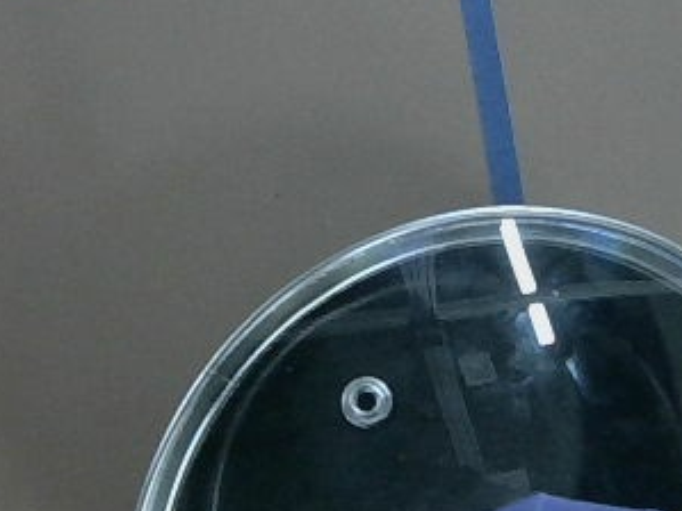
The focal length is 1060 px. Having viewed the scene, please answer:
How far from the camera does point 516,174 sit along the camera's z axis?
13.16 inches

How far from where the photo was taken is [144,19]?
0.329 m

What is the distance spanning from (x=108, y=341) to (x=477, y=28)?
0.493 ft

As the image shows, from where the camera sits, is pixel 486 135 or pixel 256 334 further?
pixel 486 135

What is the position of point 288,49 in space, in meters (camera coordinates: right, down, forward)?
(-0.016, -0.064, 0.331)

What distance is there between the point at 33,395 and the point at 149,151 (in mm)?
80

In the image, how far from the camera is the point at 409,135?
332 mm

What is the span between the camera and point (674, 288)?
271mm

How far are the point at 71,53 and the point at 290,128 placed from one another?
0.228ft

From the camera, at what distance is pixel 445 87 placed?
334 mm

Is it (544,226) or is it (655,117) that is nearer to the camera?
(544,226)

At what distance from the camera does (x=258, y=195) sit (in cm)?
32.9

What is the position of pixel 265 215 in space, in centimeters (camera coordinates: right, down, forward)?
(-2.3, -1.2, 32.8)

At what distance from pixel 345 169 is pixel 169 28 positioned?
69 mm

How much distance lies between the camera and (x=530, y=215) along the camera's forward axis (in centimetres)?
26.2

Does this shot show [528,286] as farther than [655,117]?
No

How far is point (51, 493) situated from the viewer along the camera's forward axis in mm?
320

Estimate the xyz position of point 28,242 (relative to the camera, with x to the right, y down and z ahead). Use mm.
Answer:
(-93, -4, 324)

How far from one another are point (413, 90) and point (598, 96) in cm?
6.0

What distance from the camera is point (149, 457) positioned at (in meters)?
0.323

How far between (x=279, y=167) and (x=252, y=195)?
0.012m
